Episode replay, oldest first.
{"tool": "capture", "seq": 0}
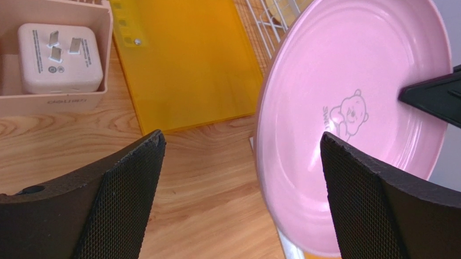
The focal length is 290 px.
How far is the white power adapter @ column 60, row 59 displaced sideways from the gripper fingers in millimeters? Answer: left: 149
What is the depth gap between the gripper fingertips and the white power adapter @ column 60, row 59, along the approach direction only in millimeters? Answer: 95
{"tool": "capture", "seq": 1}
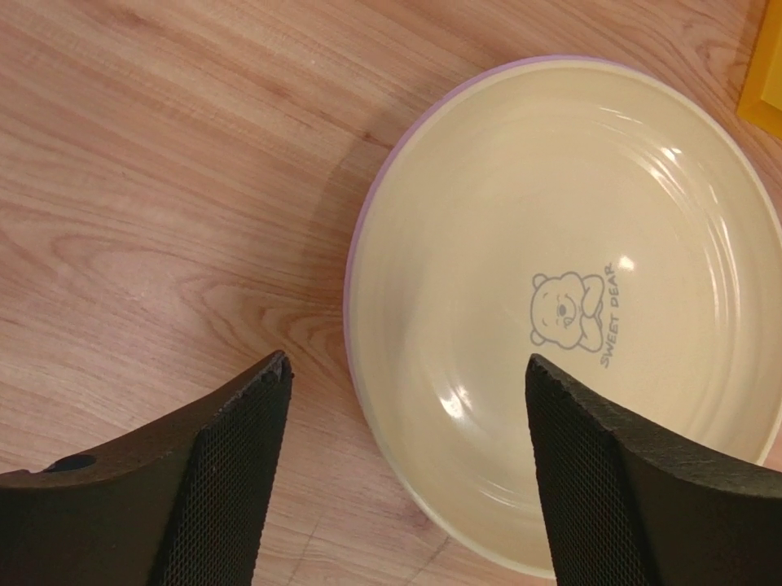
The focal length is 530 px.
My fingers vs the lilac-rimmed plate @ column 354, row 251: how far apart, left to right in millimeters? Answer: left: 18
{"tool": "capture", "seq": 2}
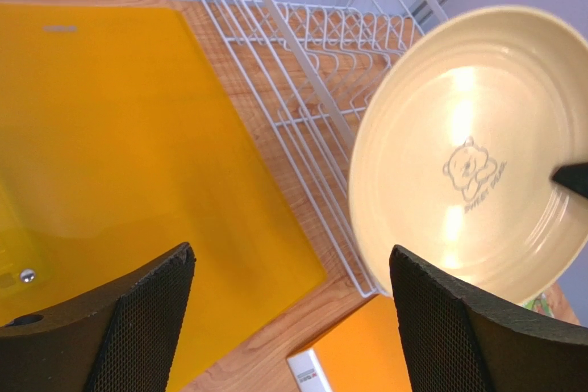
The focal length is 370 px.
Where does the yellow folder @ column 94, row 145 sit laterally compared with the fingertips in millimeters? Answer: left: 149
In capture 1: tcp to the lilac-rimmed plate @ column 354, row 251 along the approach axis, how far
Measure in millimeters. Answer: 44
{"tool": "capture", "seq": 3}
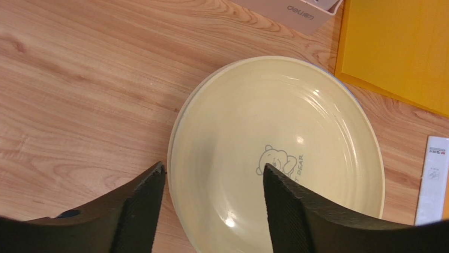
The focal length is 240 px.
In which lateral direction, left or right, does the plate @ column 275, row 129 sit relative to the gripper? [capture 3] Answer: right
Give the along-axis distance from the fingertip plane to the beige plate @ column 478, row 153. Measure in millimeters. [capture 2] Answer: 113
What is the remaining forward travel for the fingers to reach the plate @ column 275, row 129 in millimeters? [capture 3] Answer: 82
